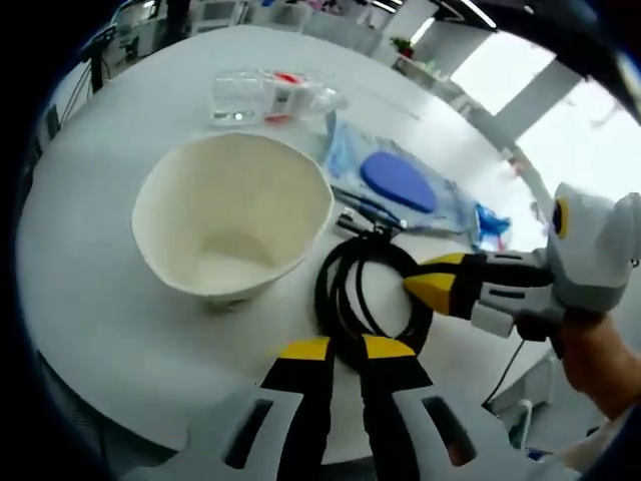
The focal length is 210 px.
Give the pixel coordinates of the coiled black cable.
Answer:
(366, 296)

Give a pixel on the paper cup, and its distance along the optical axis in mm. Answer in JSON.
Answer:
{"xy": [233, 228], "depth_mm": 128}

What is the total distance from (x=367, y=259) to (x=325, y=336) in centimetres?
7.3

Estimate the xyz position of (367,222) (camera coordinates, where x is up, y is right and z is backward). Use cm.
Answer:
(2.2, 2.4, -19.4)

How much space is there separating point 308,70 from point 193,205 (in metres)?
0.425

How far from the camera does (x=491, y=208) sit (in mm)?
386

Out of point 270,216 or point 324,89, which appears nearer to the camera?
point 270,216

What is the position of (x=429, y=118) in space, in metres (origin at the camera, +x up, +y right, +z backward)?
(0.358, 0.247, -0.478)

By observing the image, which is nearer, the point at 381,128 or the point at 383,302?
the point at 383,302

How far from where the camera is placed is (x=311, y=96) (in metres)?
0.194

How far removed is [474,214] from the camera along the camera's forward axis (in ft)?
0.836

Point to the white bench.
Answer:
[90,262]

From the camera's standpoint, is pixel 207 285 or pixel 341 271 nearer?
pixel 207 285

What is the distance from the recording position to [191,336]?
0.098m

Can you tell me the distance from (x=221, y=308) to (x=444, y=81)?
341.6 centimetres

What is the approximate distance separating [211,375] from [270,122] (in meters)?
0.245

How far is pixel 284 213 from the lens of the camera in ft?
0.347

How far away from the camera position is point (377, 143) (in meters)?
0.249

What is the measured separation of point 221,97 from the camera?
151 mm

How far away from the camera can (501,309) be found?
101 mm
